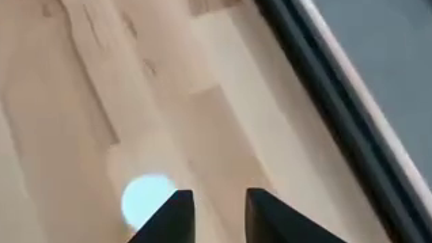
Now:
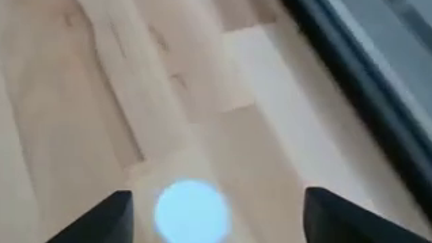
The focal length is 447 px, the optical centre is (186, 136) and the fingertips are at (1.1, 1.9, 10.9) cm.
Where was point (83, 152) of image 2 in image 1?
[65, 137]
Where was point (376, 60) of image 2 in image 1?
[327, 39]
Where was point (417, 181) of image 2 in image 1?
[358, 158]
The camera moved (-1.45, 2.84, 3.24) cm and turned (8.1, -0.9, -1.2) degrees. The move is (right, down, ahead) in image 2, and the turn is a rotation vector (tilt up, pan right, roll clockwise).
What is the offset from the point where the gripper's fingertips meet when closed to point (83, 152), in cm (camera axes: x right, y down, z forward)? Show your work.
In image 1: (65, 137)
Lens distortion: small
Without the rotation = (65, 137) rotated by (-8.1, 0.9, 1.2) degrees = (71, 198)
Shift in y = 198 - 152 = 46 px
Pixels from centre = 198 - 136 = 62 px
Depth = (focal length * move down - pixels from centre * move ahead) / shift = (447 * 2.84 - 62 * 3.24) / 46 = (1269.48 - 200.88) / 46 = 1068.6 / 46 = 23.2 cm
Right of the camera = (x - centre x) * depth / focal length = (83 - 186) * 23.2 / 447 = -5.3 cm
Down from the camera = (y - centre y) * depth / focal length = (152 - 136) * 23.2 / 447 = 0.8 cm
From the fingertips = (right, down, depth) - fingertips = (-5.3, 0.8, 23.2) - (1.1, 1.9, 10.9) = (-6.4, -1.1, 12.3) cm
If I closed now, would that point be between the fingertips? no
